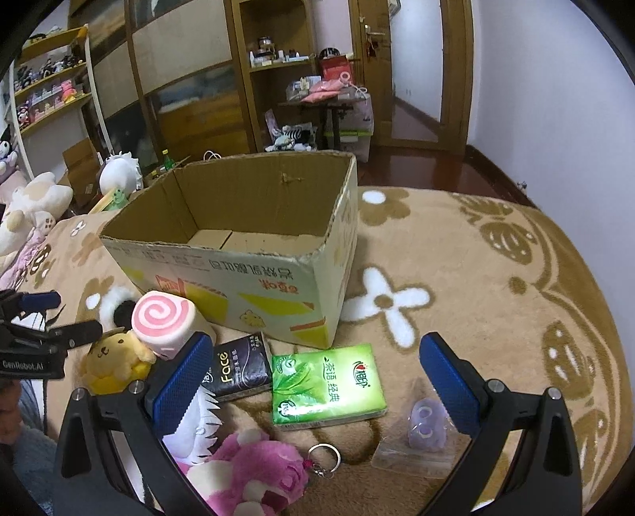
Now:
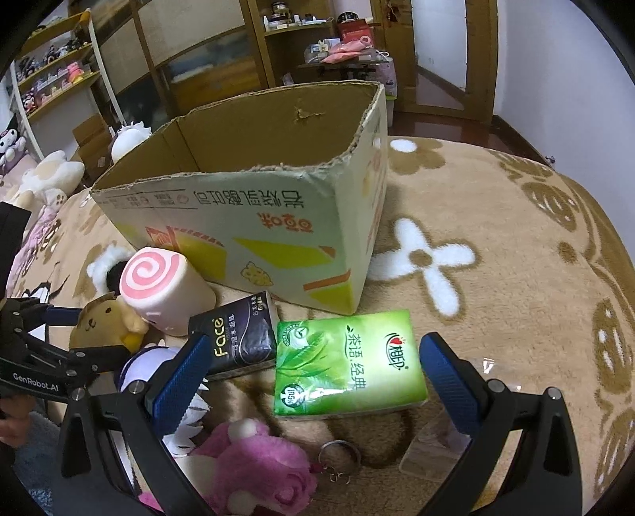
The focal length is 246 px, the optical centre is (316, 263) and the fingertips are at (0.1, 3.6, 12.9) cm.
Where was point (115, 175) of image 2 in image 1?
[120, 221]
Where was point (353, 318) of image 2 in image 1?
[328, 352]
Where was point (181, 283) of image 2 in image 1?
[190, 326]
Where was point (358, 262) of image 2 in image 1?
[331, 312]
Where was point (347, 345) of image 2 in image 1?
[324, 371]
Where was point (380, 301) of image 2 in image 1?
[349, 338]
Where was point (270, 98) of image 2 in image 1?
[258, 162]
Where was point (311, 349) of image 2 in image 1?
[298, 374]
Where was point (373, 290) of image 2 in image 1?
[345, 329]
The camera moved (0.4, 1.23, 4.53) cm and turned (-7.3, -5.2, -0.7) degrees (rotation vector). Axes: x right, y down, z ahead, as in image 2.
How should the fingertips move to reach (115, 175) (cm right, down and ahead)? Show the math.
In image 1: (120, 221)
Lens distortion: too large to triangulate
Estimated depth ≈ 17.3 cm
Right of the camera ≈ -20.4 cm
Down from the camera ≈ -8.9 cm
From the fingertips = (right, down, depth) − fingertips = (-20.4, -8.9, 17.3) − (0.1, 3.6, 12.9) = (-20.5, -12.5, 4.4) cm
If I closed now, would that point be between the fingertips? no
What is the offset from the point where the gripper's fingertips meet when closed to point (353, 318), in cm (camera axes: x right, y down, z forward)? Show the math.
In image 1: (328, 352)
Lens distortion: small
With the camera's turn undone = (328, 352) rotated by (7.3, 5.2, 0.7) degrees = (349, 319)
Parallax in x = 349 − 353 = -4 px, too small to triangulate
Estimated depth ≈ 12.4 cm
Right of the camera = (x − centre x) × depth / focal length = (353 − 316) × 12.4 / 246 = 1.9 cm
Down from the camera = (y − centre y) × depth / focal length = (318 − 263) × 12.4 / 246 = 2.8 cm
From the fingertips = (right, down, depth) − fingertips = (1.9, 2.8, 12.4) − (0.1, 3.6, 12.9) = (1.8, -0.8, -0.5) cm
If I closed now, would that point be between the fingertips? yes
